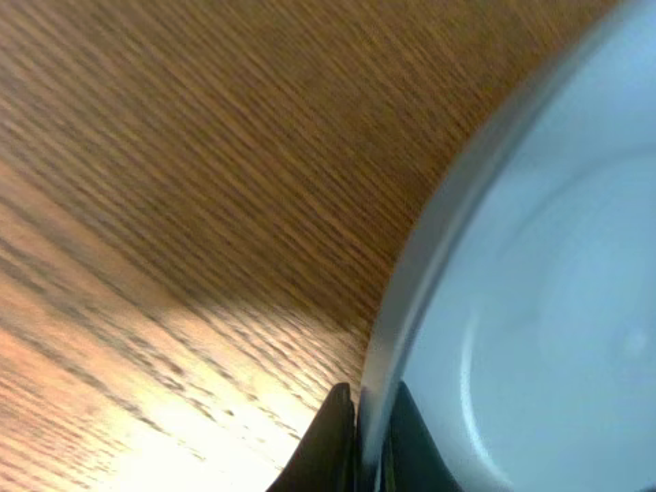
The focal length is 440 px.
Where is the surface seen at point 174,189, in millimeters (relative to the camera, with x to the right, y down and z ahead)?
(-33, -12, 99)

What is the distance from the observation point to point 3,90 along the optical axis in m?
0.089

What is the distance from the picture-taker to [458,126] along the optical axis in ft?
0.360

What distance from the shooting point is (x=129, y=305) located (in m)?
0.103

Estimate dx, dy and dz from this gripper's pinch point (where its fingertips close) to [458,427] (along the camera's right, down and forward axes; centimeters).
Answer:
(2.8, 1.3, 2.0)

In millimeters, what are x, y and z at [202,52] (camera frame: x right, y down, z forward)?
(-26, -41, 95)

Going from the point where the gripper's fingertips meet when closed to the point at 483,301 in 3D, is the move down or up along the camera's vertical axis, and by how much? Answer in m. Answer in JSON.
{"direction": "up", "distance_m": 0.021}

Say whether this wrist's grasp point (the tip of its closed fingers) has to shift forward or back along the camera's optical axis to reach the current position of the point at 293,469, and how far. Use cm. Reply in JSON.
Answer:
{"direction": "back", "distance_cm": 3.1}

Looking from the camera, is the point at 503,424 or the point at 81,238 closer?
the point at 81,238

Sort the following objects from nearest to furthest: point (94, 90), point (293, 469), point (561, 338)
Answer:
1. point (293, 469)
2. point (94, 90)
3. point (561, 338)

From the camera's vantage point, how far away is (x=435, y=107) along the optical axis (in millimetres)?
108

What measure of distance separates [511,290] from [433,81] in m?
0.055

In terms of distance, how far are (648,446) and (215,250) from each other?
5.70 inches

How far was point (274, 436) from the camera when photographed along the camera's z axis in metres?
0.117

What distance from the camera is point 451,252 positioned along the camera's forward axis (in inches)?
4.03

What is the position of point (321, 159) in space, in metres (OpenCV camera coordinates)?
(-0.001, -0.020, 0.105)

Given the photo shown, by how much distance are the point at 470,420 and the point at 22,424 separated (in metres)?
0.107

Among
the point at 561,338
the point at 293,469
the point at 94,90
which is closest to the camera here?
the point at 293,469

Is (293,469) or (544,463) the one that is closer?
(293,469)

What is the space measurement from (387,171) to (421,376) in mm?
51

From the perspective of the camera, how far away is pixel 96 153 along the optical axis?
95 mm

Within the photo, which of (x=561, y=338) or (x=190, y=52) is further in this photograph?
(x=561, y=338)

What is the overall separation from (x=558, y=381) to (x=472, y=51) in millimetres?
91

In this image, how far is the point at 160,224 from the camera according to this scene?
0.101 meters

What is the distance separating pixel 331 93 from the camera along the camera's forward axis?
0.334 ft

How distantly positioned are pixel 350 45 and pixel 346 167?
2.7 cm

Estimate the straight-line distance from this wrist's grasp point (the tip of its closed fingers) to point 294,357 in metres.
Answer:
0.025
